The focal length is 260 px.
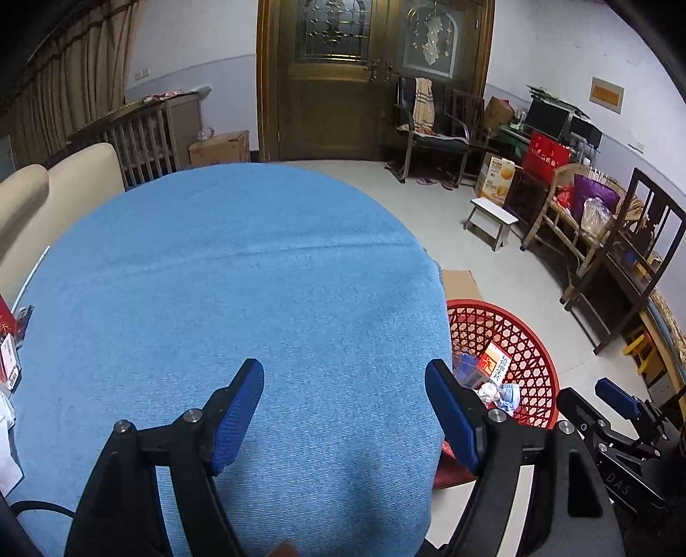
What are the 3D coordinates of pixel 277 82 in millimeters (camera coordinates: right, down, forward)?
(-579, -1932, 1764)

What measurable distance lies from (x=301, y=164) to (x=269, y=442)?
2527 mm

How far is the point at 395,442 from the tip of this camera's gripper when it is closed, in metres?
0.111

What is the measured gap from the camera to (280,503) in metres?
0.148

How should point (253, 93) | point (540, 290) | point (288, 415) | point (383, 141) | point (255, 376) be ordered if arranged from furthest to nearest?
point (383, 141)
point (253, 93)
point (540, 290)
point (288, 415)
point (255, 376)

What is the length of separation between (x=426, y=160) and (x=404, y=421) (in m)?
2.785

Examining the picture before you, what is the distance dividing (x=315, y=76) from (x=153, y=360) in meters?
2.581

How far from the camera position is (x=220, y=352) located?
0.773 feet

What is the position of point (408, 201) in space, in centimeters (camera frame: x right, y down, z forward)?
(50.3, -70.4, 185.3)

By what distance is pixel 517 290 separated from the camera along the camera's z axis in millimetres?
1248

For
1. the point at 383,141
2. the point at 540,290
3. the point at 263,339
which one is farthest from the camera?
the point at 383,141

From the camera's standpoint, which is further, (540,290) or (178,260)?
(540,290)

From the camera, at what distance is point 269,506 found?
0.474ft

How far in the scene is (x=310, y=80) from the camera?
181.0 cm

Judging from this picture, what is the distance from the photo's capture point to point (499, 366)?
1.103 ft

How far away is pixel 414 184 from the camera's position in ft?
6.863

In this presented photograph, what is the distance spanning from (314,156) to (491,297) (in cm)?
211.8

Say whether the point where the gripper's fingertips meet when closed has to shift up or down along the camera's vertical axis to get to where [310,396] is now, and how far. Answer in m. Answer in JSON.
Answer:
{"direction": "down", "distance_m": 0.052}

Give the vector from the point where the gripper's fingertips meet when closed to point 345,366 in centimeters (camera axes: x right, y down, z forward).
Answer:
(0.4, 3.1, 10.4)

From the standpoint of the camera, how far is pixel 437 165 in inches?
94.89

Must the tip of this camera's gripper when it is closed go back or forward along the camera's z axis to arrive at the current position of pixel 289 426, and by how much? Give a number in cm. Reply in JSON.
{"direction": "forward", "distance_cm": 6.2}

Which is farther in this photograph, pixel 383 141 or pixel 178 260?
pixel 383 141

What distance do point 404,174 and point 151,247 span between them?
2079 millimetres

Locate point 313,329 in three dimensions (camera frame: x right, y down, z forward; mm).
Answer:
(-28, 35, 262)

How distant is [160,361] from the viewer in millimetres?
220

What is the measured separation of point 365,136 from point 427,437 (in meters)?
2.714

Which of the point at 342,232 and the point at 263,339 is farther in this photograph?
the point at 342,232
